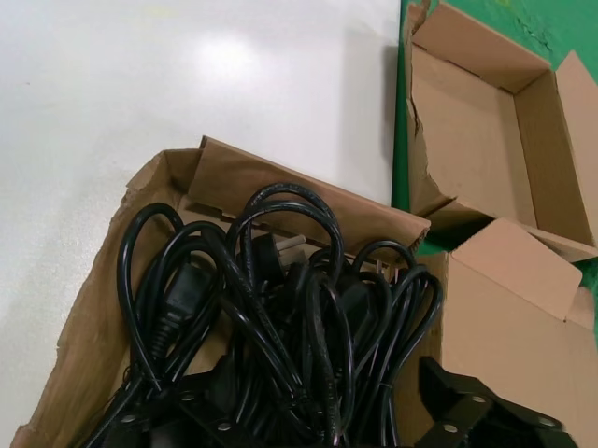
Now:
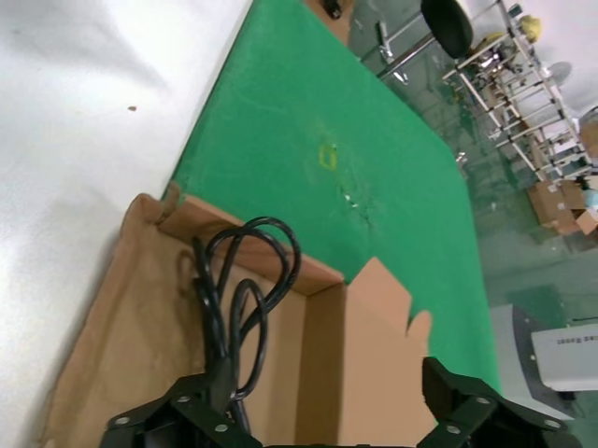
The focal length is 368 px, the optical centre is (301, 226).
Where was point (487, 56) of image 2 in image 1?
out of view
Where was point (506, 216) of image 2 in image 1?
out of view
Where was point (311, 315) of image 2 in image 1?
[522, 105]
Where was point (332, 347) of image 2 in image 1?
[551, 115]
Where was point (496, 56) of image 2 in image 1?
out of view
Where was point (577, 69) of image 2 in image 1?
out of view
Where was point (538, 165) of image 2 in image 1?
out of view
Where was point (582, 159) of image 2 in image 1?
out of view
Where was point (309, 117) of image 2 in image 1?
out of view
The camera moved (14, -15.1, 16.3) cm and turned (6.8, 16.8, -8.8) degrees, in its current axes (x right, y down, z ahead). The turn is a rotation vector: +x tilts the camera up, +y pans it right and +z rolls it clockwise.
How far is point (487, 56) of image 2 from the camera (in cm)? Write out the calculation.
In image 1: out of view, so can't triangulate
Depth ~ 408.7 cm
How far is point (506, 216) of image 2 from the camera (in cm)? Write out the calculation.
In image 1: out of view, so can't triangulate
Depth ~ 367.1 cm
